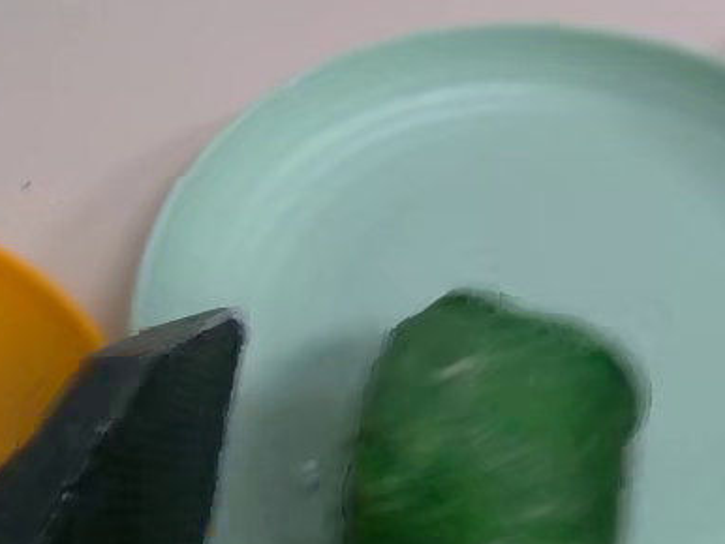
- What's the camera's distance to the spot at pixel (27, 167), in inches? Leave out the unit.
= 8.5
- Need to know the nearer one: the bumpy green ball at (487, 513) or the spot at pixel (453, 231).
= bumpy green ball at (487, 513)
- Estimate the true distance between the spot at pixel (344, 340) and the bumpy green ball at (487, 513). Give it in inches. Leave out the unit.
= 3.0
